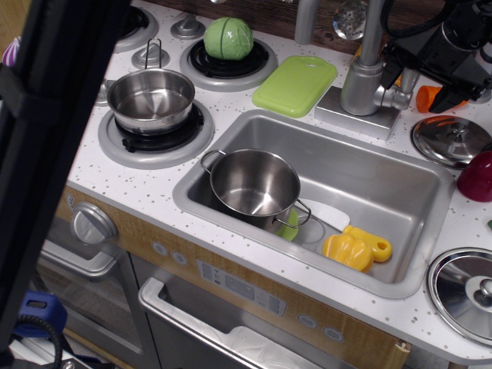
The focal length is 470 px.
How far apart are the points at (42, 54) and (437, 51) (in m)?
0.365
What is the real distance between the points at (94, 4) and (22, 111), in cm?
3.9
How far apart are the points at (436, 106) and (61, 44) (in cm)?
42.6
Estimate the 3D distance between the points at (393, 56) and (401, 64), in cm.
1.2
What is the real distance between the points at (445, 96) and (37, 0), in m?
0.416
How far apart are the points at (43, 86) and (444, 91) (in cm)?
43.4
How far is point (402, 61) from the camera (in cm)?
44.8
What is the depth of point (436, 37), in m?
0.428
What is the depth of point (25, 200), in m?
0.156
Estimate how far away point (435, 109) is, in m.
0.481
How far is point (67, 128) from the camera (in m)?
0.152
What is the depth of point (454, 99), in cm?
45.1
